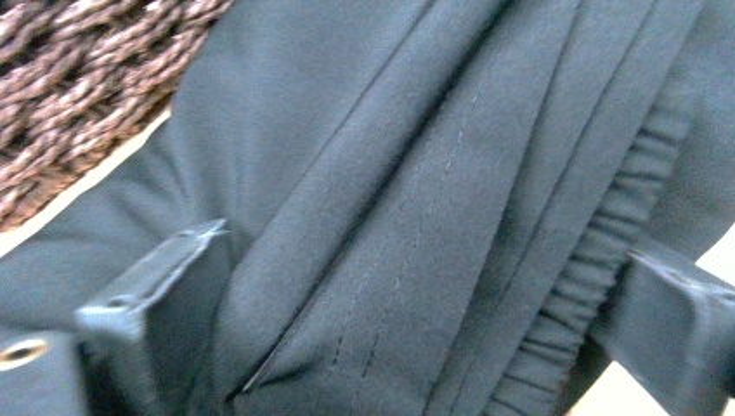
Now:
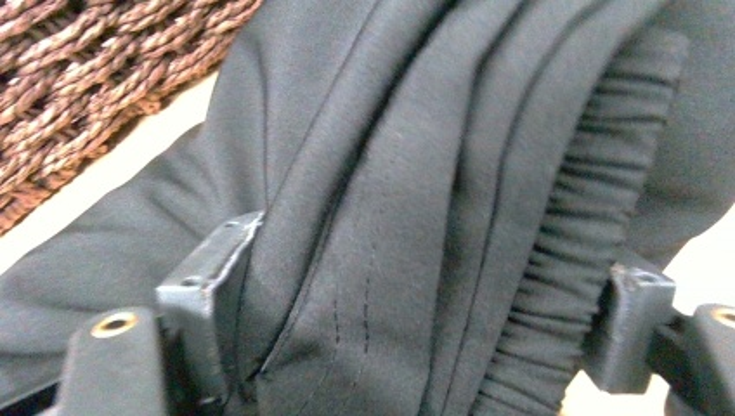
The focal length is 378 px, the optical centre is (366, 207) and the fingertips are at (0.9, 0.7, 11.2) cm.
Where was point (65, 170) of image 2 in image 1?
[94, 152]
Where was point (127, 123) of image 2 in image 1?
[161, 100]
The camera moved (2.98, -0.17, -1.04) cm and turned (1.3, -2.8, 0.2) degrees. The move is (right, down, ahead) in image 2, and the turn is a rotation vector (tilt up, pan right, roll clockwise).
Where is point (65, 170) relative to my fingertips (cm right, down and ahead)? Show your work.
Same point in image 1: (94, 152)
Lens distortion: small
With the camera's turn undone = (94, 152) rotated by (-1.3, 2.8, -0.2) degrees = (122, 163)
Parallax in x = 122 - 65 = 57 px
Pixels from centre = 122 - 366 = -244 px
Depth = (focal length · move right - pixels from centre · move ahead) / parallax = (378 · 2.98 - (-244) · (-1.04)) / 57 = (1126.44 - 253.76) / 57 = 872.68 / 57 = 15.3 cm
Right of the camera = (x - centre x) · depth / focal length = (65 - 366) · 15.3 / 378 = -12.2 cm
Down from the camera = (y - centre y) · depth / focal length = (170 - 207) · 15.3 / 378 = -1.5 cm
From the fingertips = (right, down, depth) - fingertips = (-12.2, -1.5, 15.3) - (0.9, 0.7, 11.2) = (-13.1, -2.2, 4.1) cm
Is that point where the fingertips would close? no
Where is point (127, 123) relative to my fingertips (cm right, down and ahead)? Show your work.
Same point in image 1: (161, 100)
Lens distortion: small
With the camera's turn undone = (161, 100) rotated by (-1.3, 2.8, -0.2) degrees = (185, 112)
Parallax in x = 185 - 127 = 58 px
Pixels from centre = 185 - 366 = -181 px
Depth = (focal length · move right - pixels from centre · move ahead) / parallax = (378 · 2.98 - (-181) · (-1.04)) / 58 = (1126.44 - 188.24) / 58 = 938.2 / 58 = 16.2 cm
Right of the camera ≈ -10.4 cm
Down from the camera ≈ -3.6 cm
From the fingertips = (right, down, depth) - fingertips = (-10.4, -3.6, 16.2) - (0.9, 0.7, 11.2) = (-11.3, -4.3, 5.0) cm
Is that point where the fingertips would close? no
